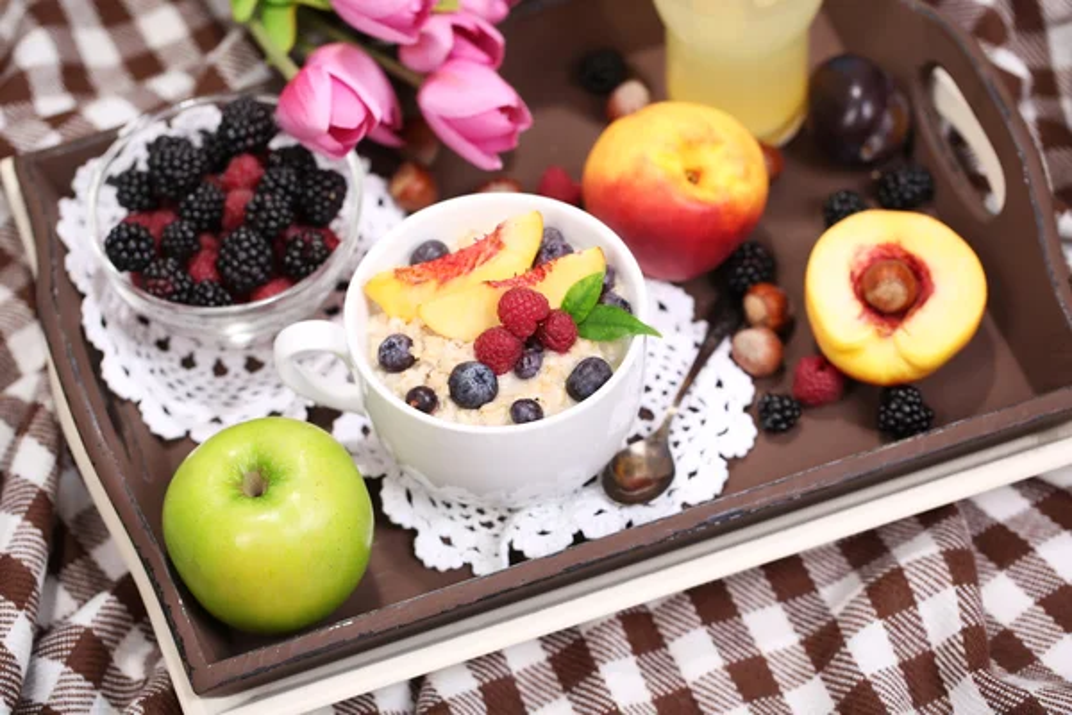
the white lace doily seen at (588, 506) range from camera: 0.709 metres
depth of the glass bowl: 0.732 metres
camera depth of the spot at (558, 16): 0.835 metres
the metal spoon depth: 0.714 metres
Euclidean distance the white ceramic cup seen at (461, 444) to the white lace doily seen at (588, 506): 0.071 metres
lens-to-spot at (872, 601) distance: 0.719 metres
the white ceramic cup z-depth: 0.661 metres
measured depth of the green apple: 0.655 metres
